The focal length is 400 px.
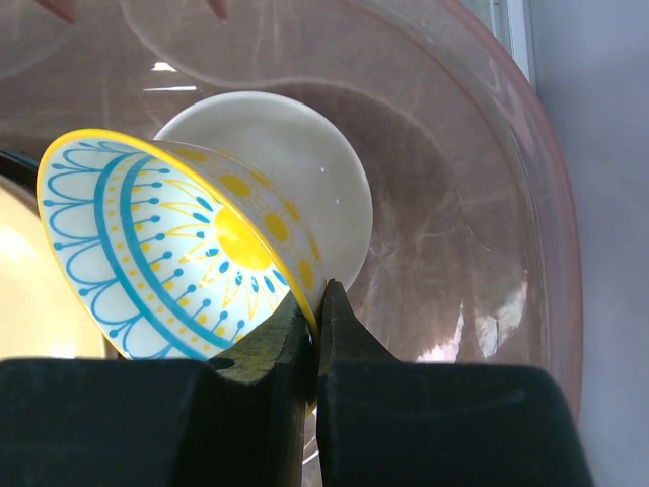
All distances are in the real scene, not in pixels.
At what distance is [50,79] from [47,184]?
0.492 ft

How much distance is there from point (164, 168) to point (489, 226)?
20.2cm

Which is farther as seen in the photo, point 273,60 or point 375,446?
point 273,60

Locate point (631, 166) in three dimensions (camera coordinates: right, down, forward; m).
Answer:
(0.164, -0.041, 0.216)

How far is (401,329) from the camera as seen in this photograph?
0.276m

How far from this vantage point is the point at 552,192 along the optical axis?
259 mm

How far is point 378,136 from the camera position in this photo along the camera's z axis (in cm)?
25.0

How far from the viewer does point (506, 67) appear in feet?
0.800

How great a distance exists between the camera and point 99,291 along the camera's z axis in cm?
16.2

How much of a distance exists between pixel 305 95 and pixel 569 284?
0.217 metres

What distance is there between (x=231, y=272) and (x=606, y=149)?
222 mm

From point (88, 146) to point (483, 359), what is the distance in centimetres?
26.7

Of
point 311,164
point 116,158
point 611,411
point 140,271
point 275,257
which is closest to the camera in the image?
point 275,257

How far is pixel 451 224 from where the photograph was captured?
0.262 meters

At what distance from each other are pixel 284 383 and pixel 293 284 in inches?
1.51

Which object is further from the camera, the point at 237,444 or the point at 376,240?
the point at 376,240

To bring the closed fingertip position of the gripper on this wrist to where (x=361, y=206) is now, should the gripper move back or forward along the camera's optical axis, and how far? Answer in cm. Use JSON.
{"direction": "forward", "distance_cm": 4.9}

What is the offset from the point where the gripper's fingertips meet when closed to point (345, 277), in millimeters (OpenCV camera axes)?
(12, 0, 53)

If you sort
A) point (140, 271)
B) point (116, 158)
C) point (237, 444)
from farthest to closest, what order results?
point (140, 271) → point (116, 158) → point (237, 444)

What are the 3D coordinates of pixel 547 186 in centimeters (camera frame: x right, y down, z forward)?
(14.0, -3.6, 25.8)

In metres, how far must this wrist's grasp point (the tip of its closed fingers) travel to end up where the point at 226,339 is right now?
0.058

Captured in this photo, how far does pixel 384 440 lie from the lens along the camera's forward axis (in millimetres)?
31

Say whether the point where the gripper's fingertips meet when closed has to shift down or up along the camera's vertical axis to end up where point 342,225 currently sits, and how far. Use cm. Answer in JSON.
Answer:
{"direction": "up", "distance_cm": 2.6}

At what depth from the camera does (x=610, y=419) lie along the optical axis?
27.8 cm

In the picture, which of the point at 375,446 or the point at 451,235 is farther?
the point at 451,235

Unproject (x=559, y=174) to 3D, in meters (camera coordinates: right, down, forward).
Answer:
(0.148, -0.044, 0.257)

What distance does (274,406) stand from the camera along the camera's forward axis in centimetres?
6.2
